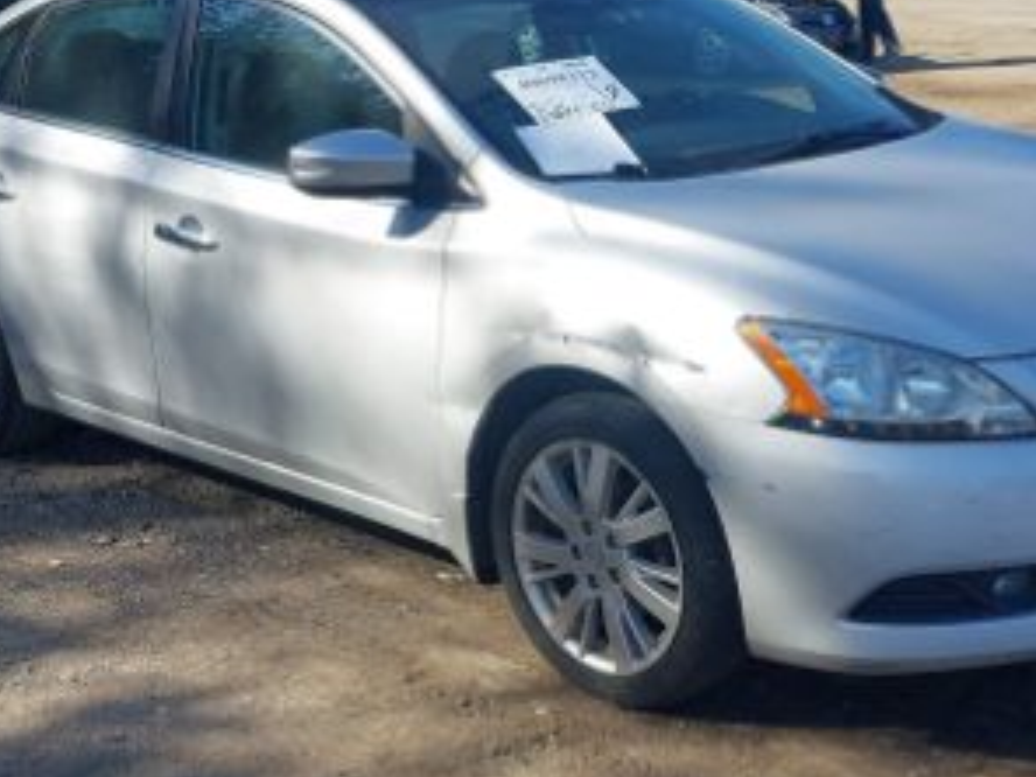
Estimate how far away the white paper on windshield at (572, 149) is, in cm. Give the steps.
Edge pixels: (516, 131), (642, 168)
Actual size ≈ 31.4 cm
Size in pixels = √((642 - 516)² + (168 - 131)²) = 131 px
Focal length ≈ 1790 px
Depth = focal length · actual size / size in pixels = 1790 · 31.4 / 131 = 429.1 cm
